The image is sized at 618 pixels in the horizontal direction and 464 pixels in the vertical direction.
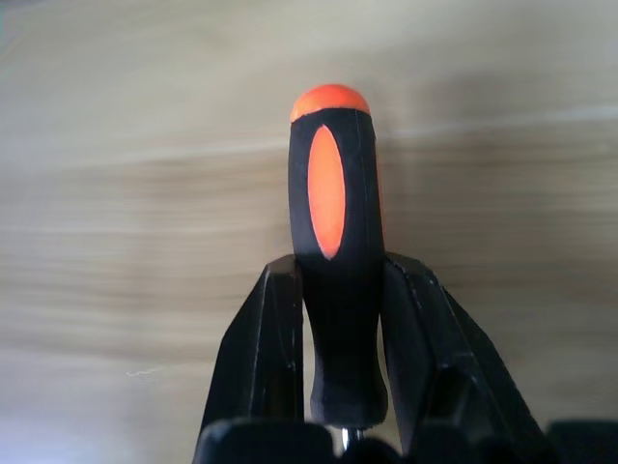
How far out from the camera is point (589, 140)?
0.117 metres

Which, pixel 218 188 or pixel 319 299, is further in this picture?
pixel 218 188

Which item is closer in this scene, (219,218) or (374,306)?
(374,306)

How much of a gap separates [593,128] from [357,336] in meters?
0.100

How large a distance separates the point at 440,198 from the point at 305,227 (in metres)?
0.052

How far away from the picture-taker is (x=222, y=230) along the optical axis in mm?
146

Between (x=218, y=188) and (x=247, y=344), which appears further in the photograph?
(x=218, y=188)

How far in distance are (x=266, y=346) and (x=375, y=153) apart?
56 millimetres

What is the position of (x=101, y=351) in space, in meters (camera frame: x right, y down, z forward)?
(-0.082, 0.046, 0.149)

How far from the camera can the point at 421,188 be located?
124mm

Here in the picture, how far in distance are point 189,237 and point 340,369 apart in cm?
8.6

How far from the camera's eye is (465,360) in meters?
0.063

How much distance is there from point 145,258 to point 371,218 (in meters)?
0.104

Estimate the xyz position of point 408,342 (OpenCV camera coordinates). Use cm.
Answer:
(1.9, 2.0, 7.2)

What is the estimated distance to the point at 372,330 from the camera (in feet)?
0.302

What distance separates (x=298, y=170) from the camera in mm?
95

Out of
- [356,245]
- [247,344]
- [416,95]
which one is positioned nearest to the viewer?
[247,344]

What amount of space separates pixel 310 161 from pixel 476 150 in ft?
0.210

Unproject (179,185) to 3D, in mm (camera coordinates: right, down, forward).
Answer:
(-54, -21, 158)

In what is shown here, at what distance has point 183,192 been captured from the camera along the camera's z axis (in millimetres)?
156

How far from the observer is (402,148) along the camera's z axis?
0.427 ft

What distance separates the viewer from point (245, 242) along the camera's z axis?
0.466 ft

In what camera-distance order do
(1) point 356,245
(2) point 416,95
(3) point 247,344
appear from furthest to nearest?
(2) point 416,95
(1) point 356,245
(3) point 247,344
